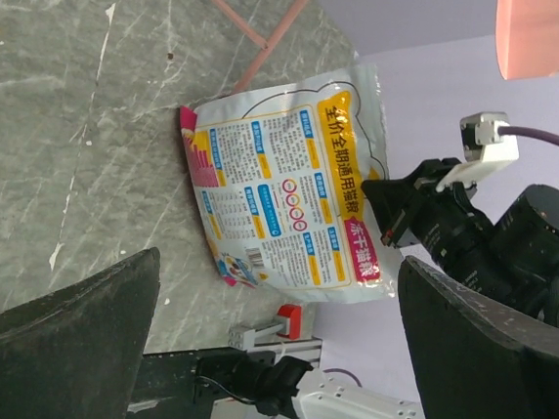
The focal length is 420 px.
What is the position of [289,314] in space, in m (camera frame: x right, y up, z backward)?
(0.021, -0.207, -0.827)

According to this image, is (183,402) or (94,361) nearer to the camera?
(94,361)

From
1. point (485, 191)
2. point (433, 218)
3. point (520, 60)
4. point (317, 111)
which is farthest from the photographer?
point (485, 191)

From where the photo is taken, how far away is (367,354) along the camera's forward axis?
90.5cm

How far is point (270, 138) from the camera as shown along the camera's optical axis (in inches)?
20.84

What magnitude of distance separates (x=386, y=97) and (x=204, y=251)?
23.59 inches

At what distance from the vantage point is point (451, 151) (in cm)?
88.3

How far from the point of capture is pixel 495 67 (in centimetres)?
86.4

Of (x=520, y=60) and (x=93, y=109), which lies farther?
(x=93, y=109)

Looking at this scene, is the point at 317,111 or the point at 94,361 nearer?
the point at 94,361

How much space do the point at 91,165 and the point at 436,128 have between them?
0.708m

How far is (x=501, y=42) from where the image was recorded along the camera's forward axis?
297 mm

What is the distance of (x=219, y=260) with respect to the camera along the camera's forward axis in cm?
65.2

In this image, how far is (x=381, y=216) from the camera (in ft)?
1.505

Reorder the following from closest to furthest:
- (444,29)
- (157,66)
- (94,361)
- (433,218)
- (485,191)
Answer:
(94,361)
(433,218)
(157,66)
(485,191)
(444,29)

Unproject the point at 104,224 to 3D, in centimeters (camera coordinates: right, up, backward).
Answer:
(-21.6, -1.8, -52.7)

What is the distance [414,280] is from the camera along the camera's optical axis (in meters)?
0.129

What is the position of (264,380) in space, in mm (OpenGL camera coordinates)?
(-24, -271, -668)

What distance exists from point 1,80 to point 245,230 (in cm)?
32.2

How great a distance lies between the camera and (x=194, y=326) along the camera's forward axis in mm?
658

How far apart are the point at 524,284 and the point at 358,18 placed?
29.71 inches

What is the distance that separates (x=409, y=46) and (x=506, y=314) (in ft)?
3.332

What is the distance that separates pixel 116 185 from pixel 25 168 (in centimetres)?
10.7
